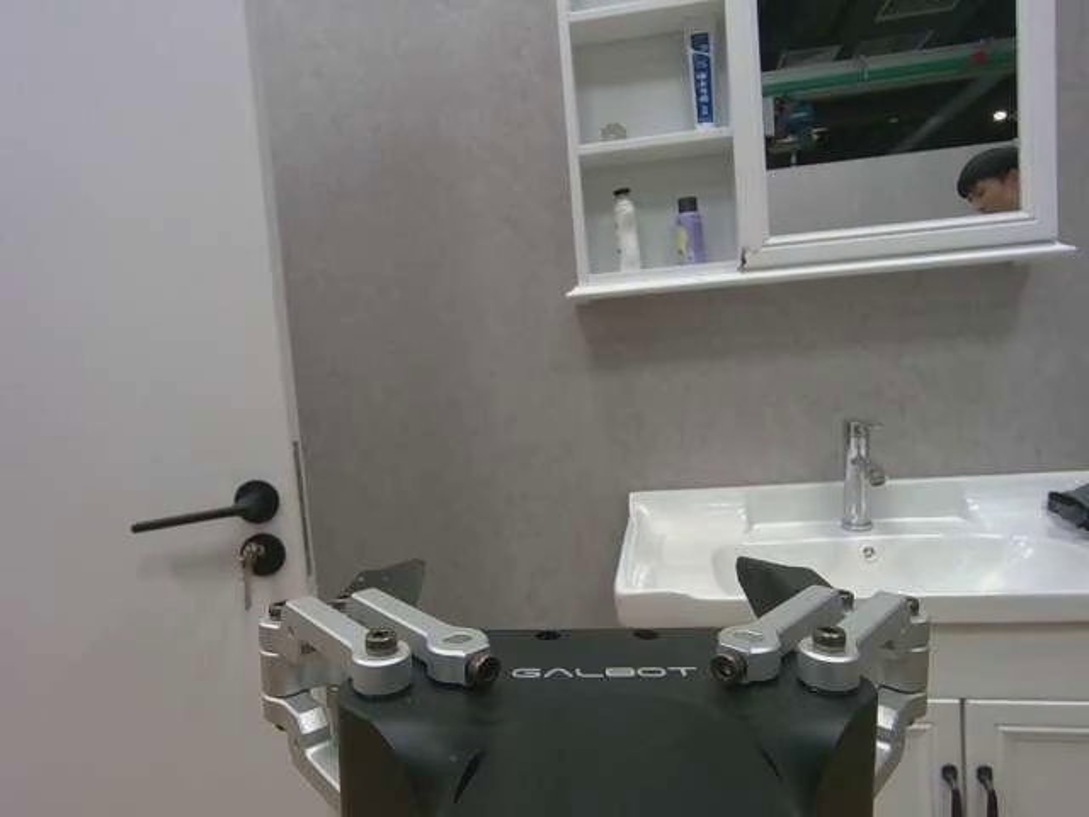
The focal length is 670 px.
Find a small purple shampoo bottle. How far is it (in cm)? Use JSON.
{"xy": [689, 222], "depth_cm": 115.7}
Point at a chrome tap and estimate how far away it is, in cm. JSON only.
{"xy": [863, 472], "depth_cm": 113.5}
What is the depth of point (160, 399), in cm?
79.1
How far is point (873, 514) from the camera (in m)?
1.19
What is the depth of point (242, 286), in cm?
77.6
